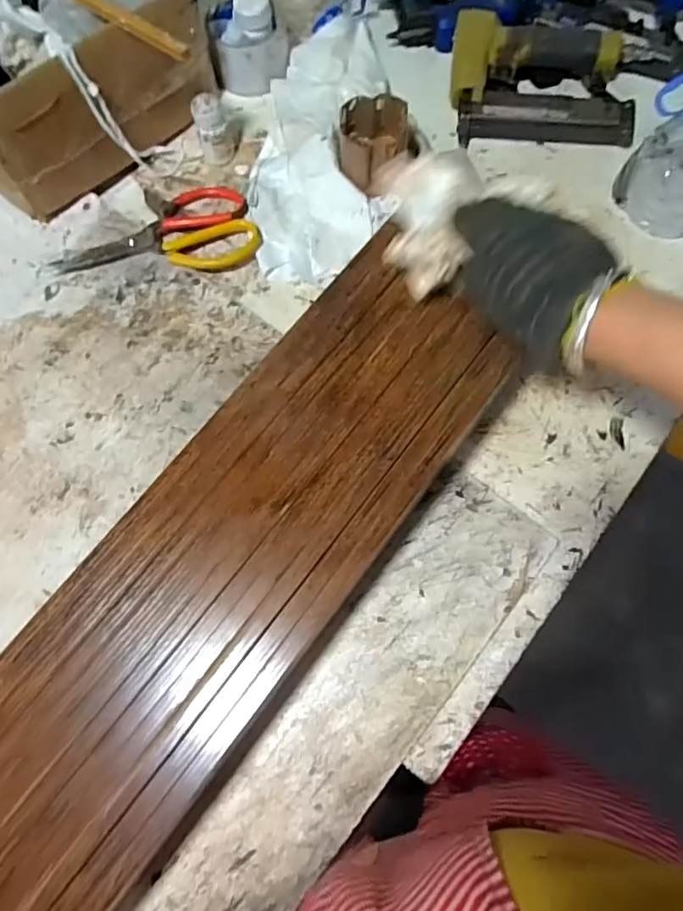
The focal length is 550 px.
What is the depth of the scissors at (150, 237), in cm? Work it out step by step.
Opposite edges: (52, 263), (248, 261)
Real size parallel to the image plane ≈ 19.9 cm
Apparent size = √((248 - 52)² + (263 - 261)²) = 196 px
Depth = focal length × real size / apparent size = 550 × 19.9 / 196 = 55.8 cm
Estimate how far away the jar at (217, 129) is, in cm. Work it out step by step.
Opposite edges: (206, 92), (225, 165)
Real size parallel to the image plane ≈ 7.9 cm
Apparent size = √((225 - 206)² + (165 - 92)²) = 75 px
Depth = focal length × real size / apparent size = 550 × 7.9 / 75 = 57.9 cm
